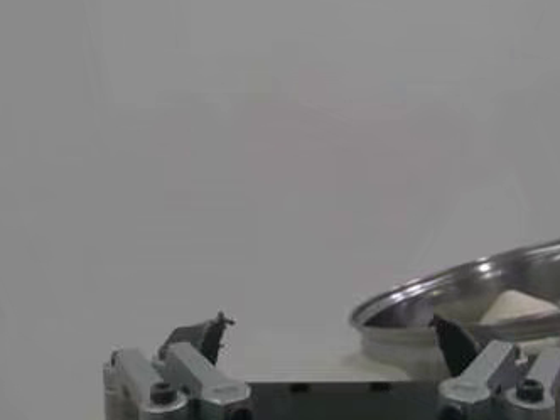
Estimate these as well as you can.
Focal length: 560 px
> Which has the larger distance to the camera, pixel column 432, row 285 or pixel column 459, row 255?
pixel column 459, row 255
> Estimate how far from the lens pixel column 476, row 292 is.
18.2 inches
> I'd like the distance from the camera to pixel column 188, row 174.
23.6 inches
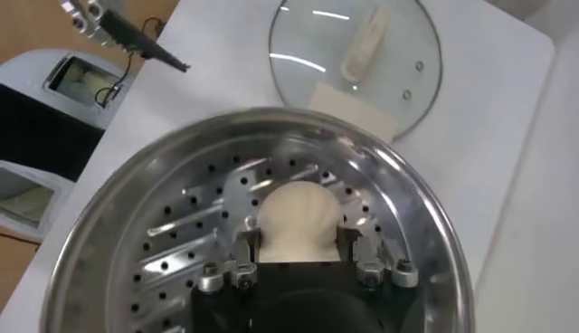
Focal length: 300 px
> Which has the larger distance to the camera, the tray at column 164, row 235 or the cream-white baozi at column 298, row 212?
the tray
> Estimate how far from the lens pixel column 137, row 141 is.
16.3 inches
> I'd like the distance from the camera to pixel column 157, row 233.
10.6 inches
